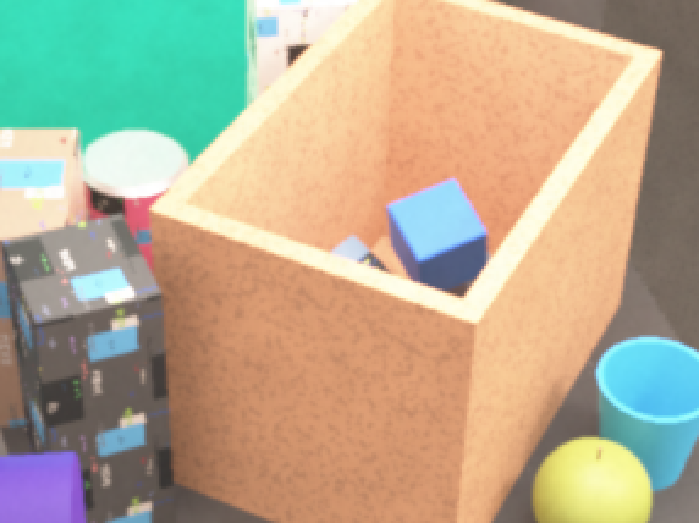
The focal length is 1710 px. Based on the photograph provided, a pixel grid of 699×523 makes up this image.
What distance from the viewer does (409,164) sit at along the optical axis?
1.24m

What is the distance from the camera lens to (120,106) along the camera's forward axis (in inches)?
65.39

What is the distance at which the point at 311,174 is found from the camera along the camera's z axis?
3.691ft

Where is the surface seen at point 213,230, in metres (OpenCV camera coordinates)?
(-0.075, -0.017, 0.947)

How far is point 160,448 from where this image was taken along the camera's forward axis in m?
1.01

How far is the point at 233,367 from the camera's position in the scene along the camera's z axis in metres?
1.01

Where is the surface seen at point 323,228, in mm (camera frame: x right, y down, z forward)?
(-18, -23, 1176)

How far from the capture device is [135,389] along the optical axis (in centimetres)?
97.7

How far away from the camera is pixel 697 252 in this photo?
8.010ft

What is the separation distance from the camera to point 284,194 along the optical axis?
1.09 metres

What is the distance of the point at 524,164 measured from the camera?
1190 millimetres

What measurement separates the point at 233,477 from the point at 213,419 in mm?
47

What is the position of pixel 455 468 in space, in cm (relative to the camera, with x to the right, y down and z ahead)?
(6.0, 11.7, 96.7)
